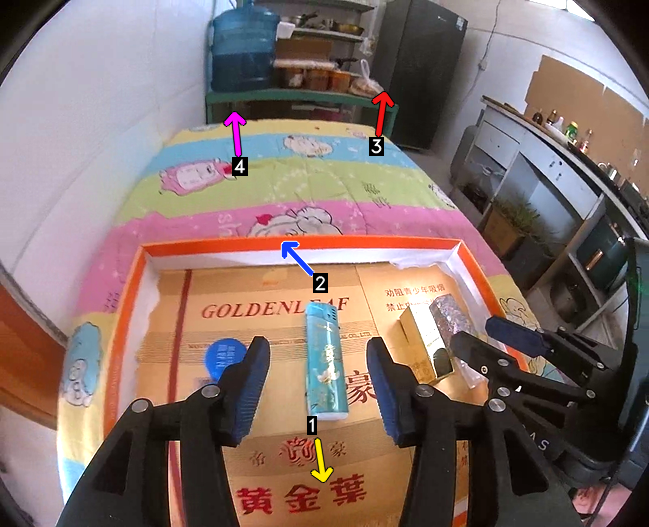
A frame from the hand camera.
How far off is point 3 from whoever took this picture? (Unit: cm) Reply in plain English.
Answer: Looking through the camera, point 3 is about 157.5cm away.
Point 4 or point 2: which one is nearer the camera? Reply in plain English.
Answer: Of the two, point 4 and point 2, the one nearest the camera is point 2.
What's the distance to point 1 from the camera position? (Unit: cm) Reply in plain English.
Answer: Relative to the camera, point 1 sits at a depth of 11.3cm.
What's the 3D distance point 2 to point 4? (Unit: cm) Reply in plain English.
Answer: Straight-line distance, point 2 to point 4: 171.7cm.
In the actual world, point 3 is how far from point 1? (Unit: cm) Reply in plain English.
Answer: In the real scene, point 3 and point 1 are separated by 222.1cm, point to point.
